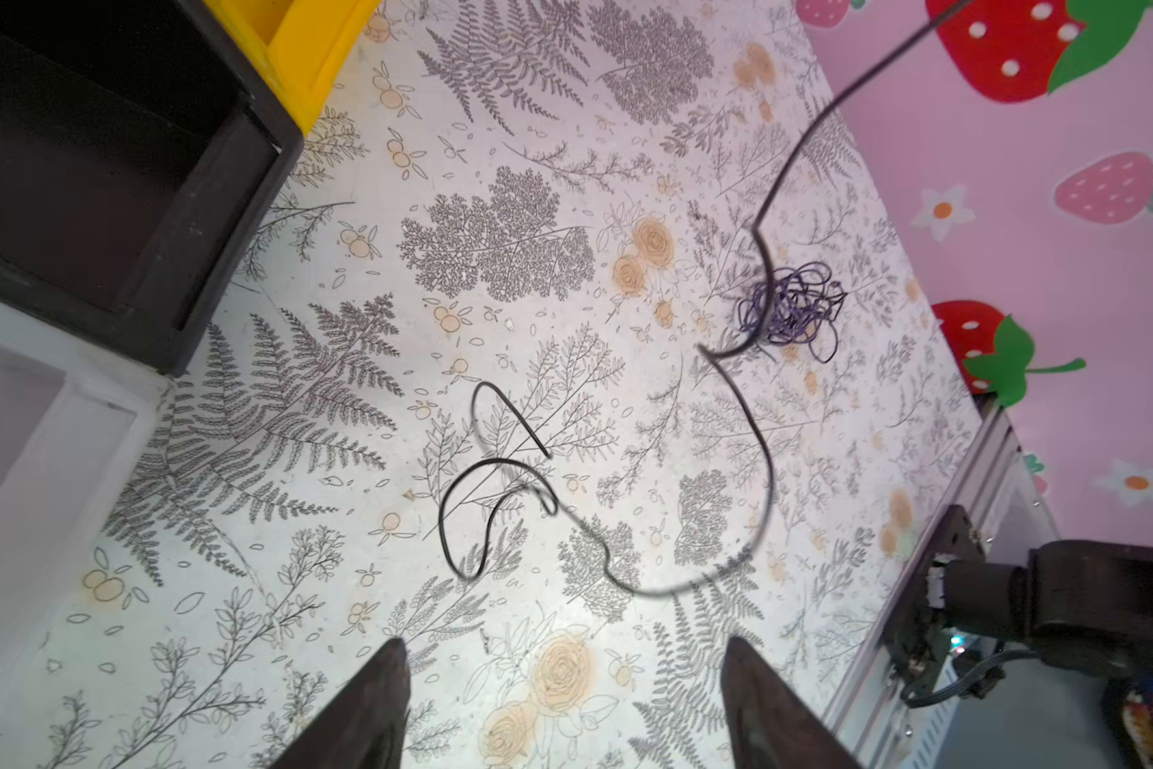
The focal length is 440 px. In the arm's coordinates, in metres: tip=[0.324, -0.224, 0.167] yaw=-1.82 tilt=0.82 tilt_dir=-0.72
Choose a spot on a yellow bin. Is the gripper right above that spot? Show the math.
Yellow bin: at (294, 36)
Where the gripper would land: (434, 583)
Offset right in the image: about -0.086 m
Offset up in the image: about 0.233 m
Image right, in the arm's axes = (cos(yaw), sin(yaw)) = (cos(-1.82), sin(-1.82)) = (-0.247, -0.969)
Image up, in the arm's axes = (-sin(yaw), cos(yaw)) = (0.969, -0.247)
Move = offset right * image right + offset up * image up = -0.086 * (-0.247, -0.969) + 0.233 * (0.969, -0.247) = (0.247, 0.026) m
Goal = tip + move = (0.324, -0.224) + (0.247, 0.026) = (0.571, -0.198) m
Length of the move = sqrt(0.247^2 + 0.026^2) = 0.248 m
Lined up (within 0.02 m)? 0.248 >= 0.02, so no
